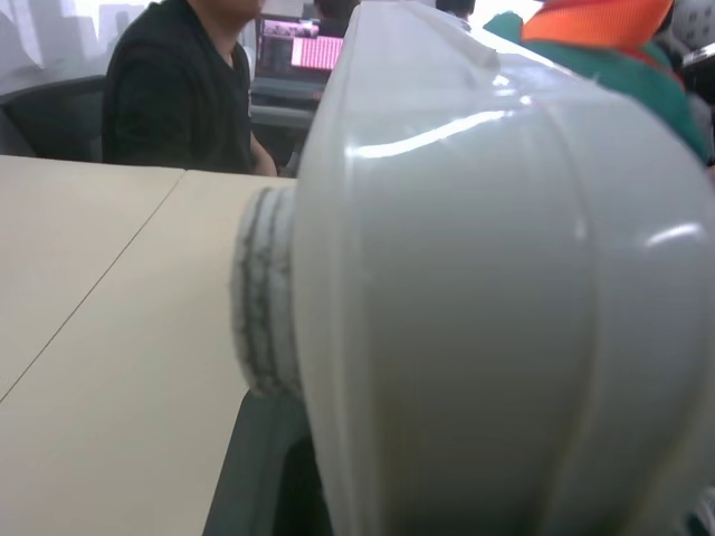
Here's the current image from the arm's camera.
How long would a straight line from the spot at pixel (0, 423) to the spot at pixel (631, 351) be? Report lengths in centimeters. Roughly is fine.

About 37 cm.

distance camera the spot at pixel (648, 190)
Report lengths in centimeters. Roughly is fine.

About 6 cm.

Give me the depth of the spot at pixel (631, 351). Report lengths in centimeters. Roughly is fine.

About 6 cm.

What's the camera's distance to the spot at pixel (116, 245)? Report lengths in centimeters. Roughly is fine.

About 49 cm.

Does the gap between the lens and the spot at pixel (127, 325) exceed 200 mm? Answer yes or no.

Yes.

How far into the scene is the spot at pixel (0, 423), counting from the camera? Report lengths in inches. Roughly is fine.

About 11 in.

